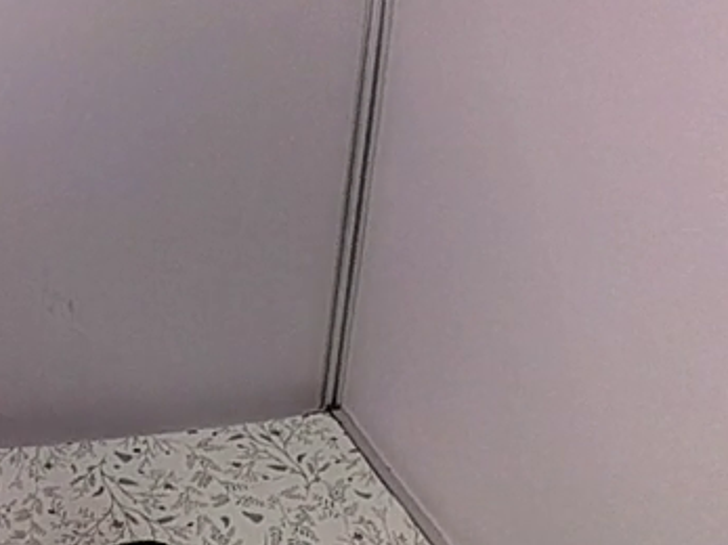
<question>camera to the point at 181,418 distance pls
I need it in mm. Answer in JSON.</question>
<answer>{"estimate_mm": 1154}</answer>
<question>How far is the point at 112,453 away from the point at 487,525? I need it in mm. Answer in JSON.</question>
<answer>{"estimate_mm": 552}</answer>
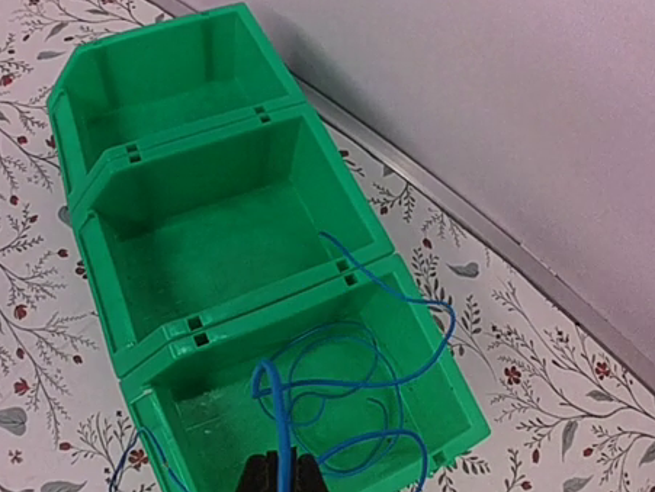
<question>camera to the point at 25,276 distance pls
I need it in mm. Answer in JSON.</question>
<answer>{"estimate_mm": 318}</answer>
<question>How far is the point at 398,344 away from the point at 25,276? I need it in mm. Answer in JSON.</question>
<answer>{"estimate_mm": 270}</answer>
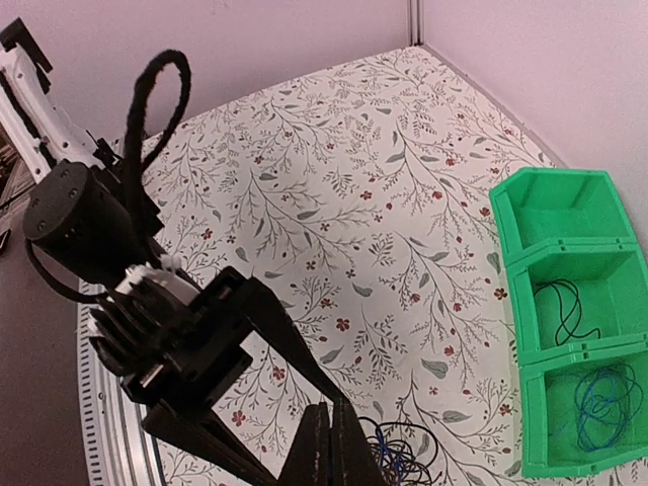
<question>camera to the point at 388,267 distance pls
I need it in mm. Answer in JSON.</question>
<answer>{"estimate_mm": 436}</answer>
<question>How far is the point at 51,270 away from the point at 181,447? I need it in mm. Answer in JSON.</question>
<answer>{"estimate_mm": 604}</answer>
